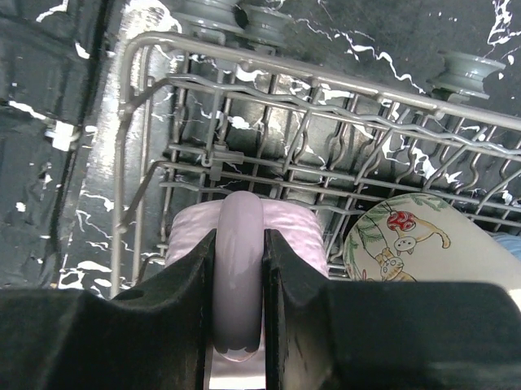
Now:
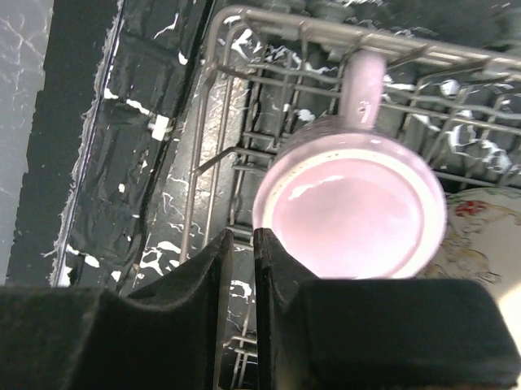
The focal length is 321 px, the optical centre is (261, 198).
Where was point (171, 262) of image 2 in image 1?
[97, 281]
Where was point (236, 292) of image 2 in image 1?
hidden
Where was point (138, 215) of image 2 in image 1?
[48, 236]
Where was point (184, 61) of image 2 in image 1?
[85, 55]
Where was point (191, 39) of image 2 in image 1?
[91, 27]
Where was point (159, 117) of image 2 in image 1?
[59, 124]
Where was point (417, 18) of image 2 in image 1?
[355, 21]
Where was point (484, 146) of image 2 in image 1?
[412, 152]
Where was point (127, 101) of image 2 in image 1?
[10, 103]
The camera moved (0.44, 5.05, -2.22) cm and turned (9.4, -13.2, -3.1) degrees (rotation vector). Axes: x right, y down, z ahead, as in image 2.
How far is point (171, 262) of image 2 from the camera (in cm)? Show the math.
In image 1: (97, 281)
Lens distortion: small
Without the rotation = (97, 281) rotated by (-9.4, 13.2, 3.1) degrees = (171, 323)
Shift in y = 323 − 262 = 61 px
Pixels from centre = 323 − 198 = 125 px
Depth = (focal length × move down − pixels from centre × move ahead) / shift = (321 × 5.05 − 125 × (-2.22)) / 61 = (1621.05 − (-277.5)) / 61 = 1898.55 / 61 = 31.1 cm
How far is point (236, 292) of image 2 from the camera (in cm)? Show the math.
In image 1: hidden, so can't triangulate
Depth by eye ≈ 31.0 cm
